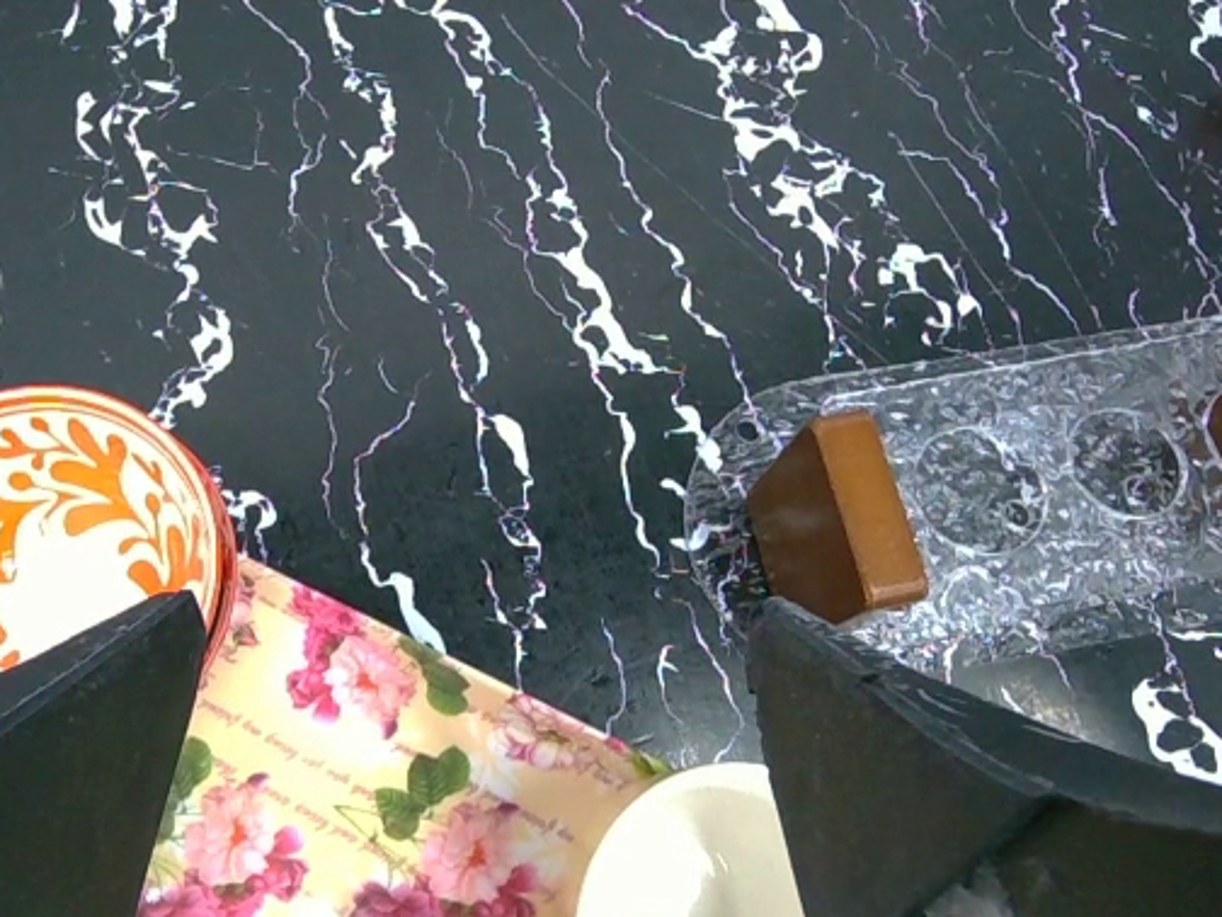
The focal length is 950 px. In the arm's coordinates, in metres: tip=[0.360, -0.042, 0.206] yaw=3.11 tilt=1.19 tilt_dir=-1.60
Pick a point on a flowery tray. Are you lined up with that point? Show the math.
Flowery tray: pixel (377, 804)
Going straight down, the gripper lands at: (474, 730)
Offset right in the picture: about -0.033 m
Offset up in the picture: about -0.025 m
Picture right, in the arm's axes = (cos(yaw), sin(yaw)) = (cos(3.11), sin(3.11)) = (-1.000, 0.032)
Picture up, in the arm's axes = (-sin(yaw), cos(yaw)) = (-0.032, -1.000)
Move = offset right * picture right + offset up * picture up = -0.033 * (-1.000, 0.032) + (-0.025) * (-0.032, -1.000) = (0.034, 0.024) m
New position = tip + move = (0.360, -0.042) + (0.034, 0.024) = (0.394, -0.018) m
Distance to move = sqrt(0.034^2 + 0.024^2) = 0.042 m
Lined up (within 0.02 m)? 0.042 >= 0.02, so no
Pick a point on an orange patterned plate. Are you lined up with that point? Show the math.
Orange patterned plate: pixel (37, 508)
Going straight down, the gripper lands at: (474, 730)
Offset right in the picture: about -0.148 m
Offset up in the picture: about 0.068 m
Picture right, in the arm's axes = (cos(yaw), sin(yaw)) = (cos(3.11), sin(3.11)) = (-1.000, 0.032)
Picture up, in the arm's axes = (-sin(yaw), cos(yaw)) = (-0.032, -1.000)
Move = offset right * picture right + offset up * picture up = -0.148 * (-1.000, 0.032) + 0.068 * (-0.032, -1.000) = (0.146, -0.073) m
New position = tip + move = (0.360, -0.042) + (0.146, -0.073) = (0.506, -0.115) m
Distance to move = sqrt(0.146^2 + (-0.073)^2) = 0.163 m
Lined up (within 0.02 m)? 0.163 >= 0.02, so no
